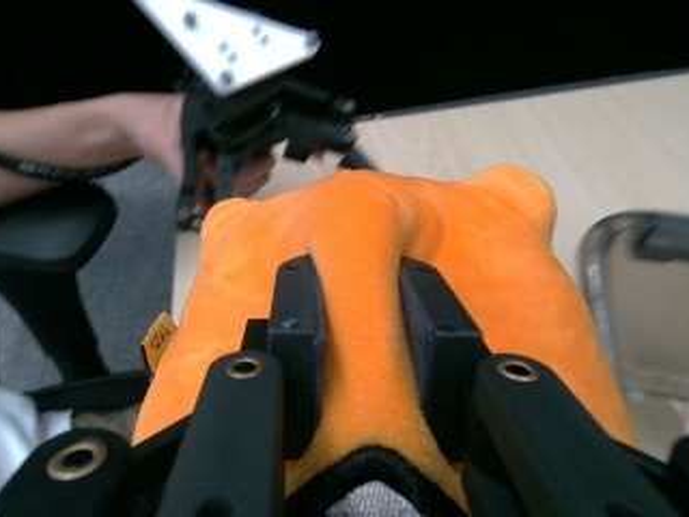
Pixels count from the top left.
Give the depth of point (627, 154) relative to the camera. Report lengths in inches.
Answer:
18.7 inches
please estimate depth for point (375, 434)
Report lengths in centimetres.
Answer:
7.0 centimetres
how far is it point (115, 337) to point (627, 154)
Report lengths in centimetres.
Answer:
110.3 centimetres
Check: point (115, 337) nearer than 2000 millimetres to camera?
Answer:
Yes
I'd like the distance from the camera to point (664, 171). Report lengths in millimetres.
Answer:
458 millimetres
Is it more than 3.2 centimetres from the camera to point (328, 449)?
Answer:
Yes
